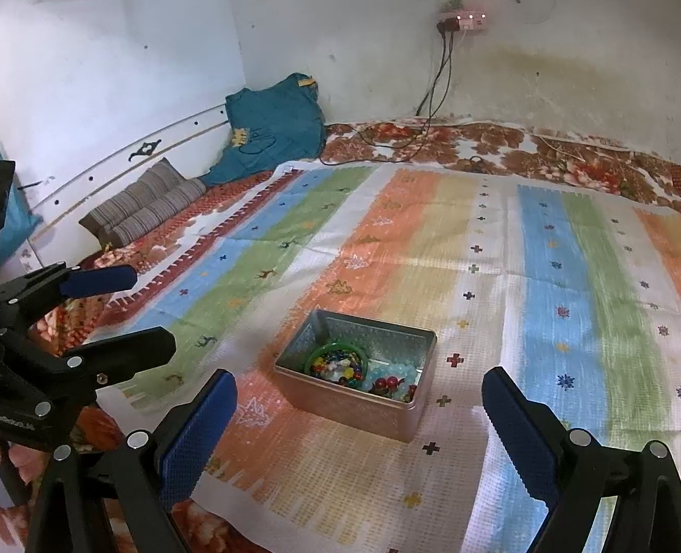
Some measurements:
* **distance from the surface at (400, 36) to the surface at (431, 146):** 17.4 inches
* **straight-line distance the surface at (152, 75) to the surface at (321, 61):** 26.5 inches
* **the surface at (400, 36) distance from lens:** 34.0 inches
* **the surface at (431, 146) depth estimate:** 36.1 inches
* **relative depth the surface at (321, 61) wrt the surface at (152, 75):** 8.1 inches
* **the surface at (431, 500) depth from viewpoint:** 8.4 inches
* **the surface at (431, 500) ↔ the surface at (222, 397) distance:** 8.7 inches
